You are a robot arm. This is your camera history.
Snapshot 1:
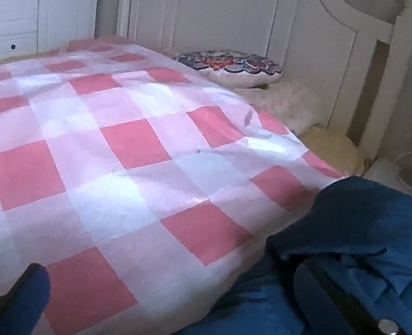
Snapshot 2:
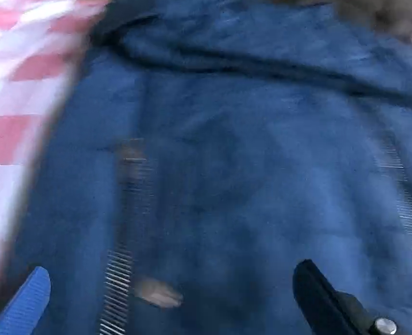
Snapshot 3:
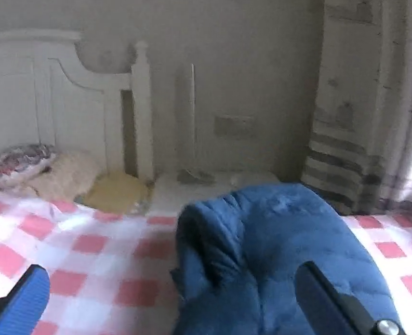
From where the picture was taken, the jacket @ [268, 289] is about 0.243m away.
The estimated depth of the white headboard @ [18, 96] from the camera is 1.109m.
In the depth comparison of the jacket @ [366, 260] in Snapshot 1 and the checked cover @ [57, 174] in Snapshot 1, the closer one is the jacket.
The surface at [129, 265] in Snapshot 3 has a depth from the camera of 0.442m.
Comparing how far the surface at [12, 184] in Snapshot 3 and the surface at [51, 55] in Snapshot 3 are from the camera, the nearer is the surface at [12, 184] in Snapshot 3.
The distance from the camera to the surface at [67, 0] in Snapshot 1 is 1.580m.
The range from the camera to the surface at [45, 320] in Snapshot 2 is 0.106m.
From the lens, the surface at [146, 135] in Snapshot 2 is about 0.195m away.
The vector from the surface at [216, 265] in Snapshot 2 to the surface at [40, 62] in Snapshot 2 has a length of 0.252m.
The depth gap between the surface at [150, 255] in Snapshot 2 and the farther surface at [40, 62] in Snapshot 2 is 0.109m.
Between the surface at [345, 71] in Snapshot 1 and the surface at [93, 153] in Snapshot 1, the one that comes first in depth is the surface at [93, 153] in Snapshot 1.
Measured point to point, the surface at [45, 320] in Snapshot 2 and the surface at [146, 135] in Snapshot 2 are 0.131m apart.
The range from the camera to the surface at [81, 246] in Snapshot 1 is 0.184m.
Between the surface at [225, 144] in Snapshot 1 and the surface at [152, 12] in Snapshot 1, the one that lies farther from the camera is the surface at [152, 12] in Snapshot 1.
